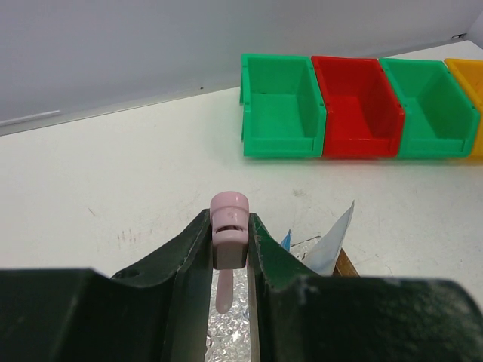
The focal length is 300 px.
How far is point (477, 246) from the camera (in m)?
0.409
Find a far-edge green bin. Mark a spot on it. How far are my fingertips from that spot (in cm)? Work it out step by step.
Where the fingertips would meet: at (229, 218), depth ≈ 14.9 cm
Far-edge green bin: at (281, 97), depth ≈ 55.8 cm
Forward = object depth - fingertip depth = 55.8 - 14.9 = 40.9 cm
Right of the fingertips ≈ 8.2 cm
Down from the fingertips ≈ -18.0 cm
Straight-line distance = sqrt(forward^2 + right^2 + down^2) = sqrt(40.9^2 + 8.2^2 + (-18.0)^2) = 45.4 cm
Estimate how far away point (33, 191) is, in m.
0.422
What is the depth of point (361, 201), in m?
0.442
